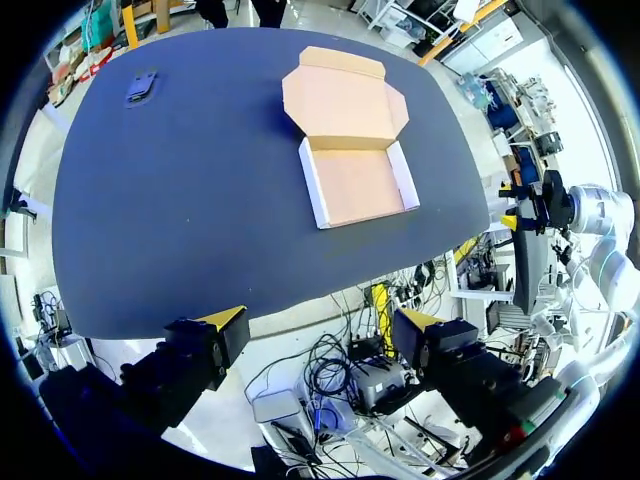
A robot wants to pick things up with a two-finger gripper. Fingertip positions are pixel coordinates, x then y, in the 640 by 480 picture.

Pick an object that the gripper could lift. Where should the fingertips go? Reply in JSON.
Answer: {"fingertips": [[398, 192], [413, 172]]}

